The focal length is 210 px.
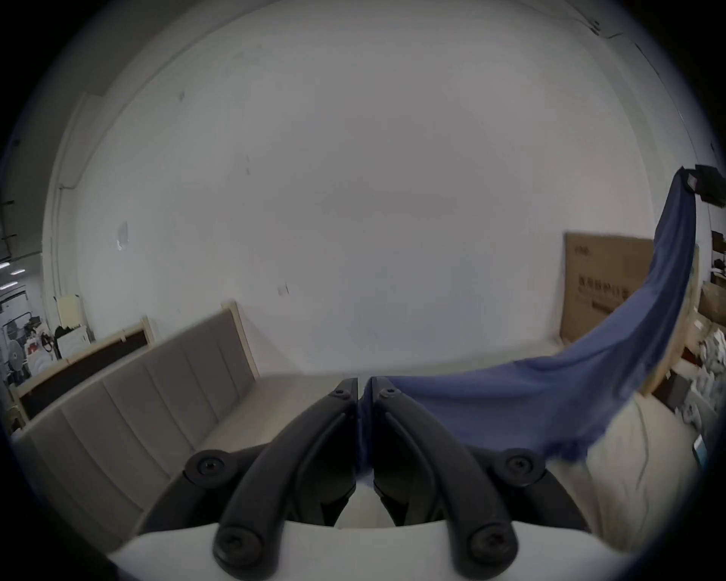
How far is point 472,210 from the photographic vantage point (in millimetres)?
721

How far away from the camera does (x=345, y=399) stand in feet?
0.285

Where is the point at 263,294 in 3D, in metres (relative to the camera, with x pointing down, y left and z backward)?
(0.012, 0.434, -0.873)

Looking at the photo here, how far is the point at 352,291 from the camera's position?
0.837 m

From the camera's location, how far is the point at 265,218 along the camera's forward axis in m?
0.802

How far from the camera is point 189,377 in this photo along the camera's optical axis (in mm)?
530

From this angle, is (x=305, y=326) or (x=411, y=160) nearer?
(x=411, y=160)

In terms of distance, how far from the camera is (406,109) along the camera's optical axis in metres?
0.649

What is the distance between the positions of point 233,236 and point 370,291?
0.651 m

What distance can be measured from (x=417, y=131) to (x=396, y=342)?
0.857 meters

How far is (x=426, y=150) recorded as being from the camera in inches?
27.01

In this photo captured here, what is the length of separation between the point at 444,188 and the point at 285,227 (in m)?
0.641

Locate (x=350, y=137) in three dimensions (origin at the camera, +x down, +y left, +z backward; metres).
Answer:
(-0.601, 0.051, -0.703)

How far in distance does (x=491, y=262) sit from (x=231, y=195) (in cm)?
114.5

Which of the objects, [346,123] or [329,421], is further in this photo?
[346,123]

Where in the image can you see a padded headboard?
[138,392]

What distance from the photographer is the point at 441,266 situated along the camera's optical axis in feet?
2.566
